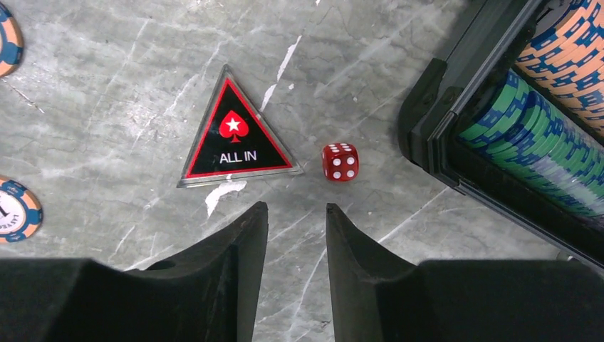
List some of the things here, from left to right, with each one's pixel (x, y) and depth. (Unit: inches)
1. orange poker chip: [21, 211]; 6.5 in
2. black triangular all-in button: [233, 142]; 6.5 in
3. red dice: [340, 163]; 6.6 in

